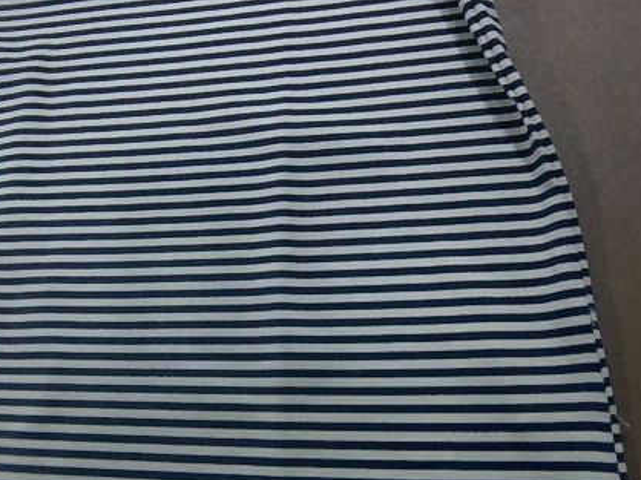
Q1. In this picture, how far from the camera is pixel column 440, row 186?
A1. 277 millimetres

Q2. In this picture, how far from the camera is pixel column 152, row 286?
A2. 294 millimetres

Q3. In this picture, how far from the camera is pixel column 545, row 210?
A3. 261 millimetres

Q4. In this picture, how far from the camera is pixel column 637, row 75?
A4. 272 millimetres

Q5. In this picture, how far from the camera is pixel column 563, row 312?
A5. 249 millimetres

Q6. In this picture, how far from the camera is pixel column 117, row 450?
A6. 278 millimetres

